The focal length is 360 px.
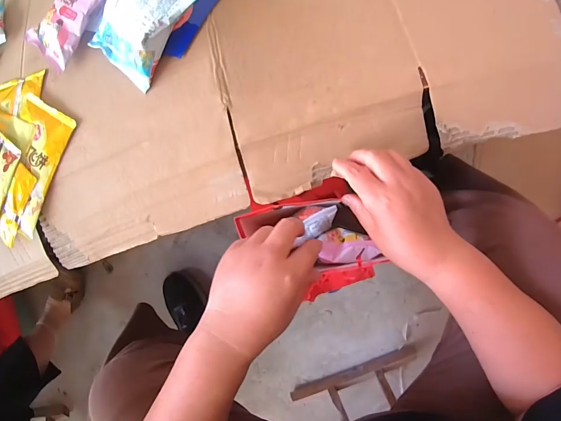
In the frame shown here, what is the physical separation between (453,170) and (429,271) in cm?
34.1

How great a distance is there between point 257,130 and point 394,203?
16.5cm

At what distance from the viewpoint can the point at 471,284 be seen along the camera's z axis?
307 millimetres

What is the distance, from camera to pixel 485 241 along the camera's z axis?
0.377m

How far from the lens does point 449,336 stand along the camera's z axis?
17.28 inches

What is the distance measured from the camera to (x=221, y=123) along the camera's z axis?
0.378 metres

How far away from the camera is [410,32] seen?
38.1cm

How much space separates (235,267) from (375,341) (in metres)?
0.601

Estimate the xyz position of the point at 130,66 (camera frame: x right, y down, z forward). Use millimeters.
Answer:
(-174, -156, 356)

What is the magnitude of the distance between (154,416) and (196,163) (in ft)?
0.878

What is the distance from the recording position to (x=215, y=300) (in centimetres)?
34.0

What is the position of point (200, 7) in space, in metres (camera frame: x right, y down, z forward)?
(-0.105, -0.233, 0.370)

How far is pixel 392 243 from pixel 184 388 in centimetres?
24.6

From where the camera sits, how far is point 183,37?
0.370 m

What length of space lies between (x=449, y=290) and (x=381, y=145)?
188 millimetres

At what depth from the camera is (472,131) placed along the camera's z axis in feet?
1.307

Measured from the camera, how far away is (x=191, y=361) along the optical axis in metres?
0.310

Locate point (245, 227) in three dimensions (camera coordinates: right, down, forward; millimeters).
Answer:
(-46, 22, 465)
